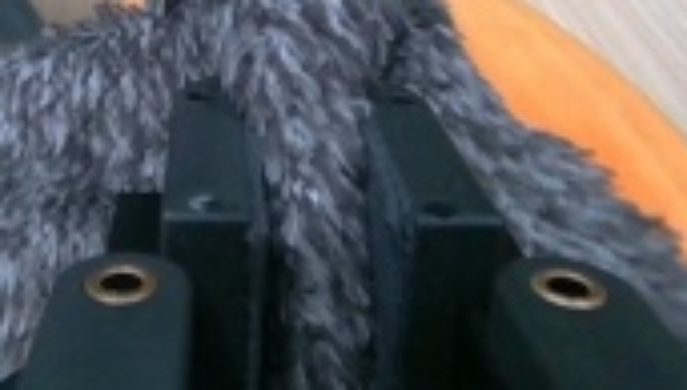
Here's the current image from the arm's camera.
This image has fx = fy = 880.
The distance from the camera to the surface at (22, 82) is 97 mm.
From the surface at (114, 106) to the surface at (22, 82) it is 13 mm.
From the viewpoint of this photo, the surface at (468, 223) is 74 mm away.
Looking through the camera, the surface at (540, 142) is about 102 mm away.
Measured from the camera, the surface at (114, 106) is 94 mm away.
From where the picture was taken, the surface at (62, 66) is about 97 mm away.
From the viewpoint of this photo, the surface at (331, 327) is 82 mm away.
Seen from the camera, the surface at (399, 363) lies at a depth of 78 mm.
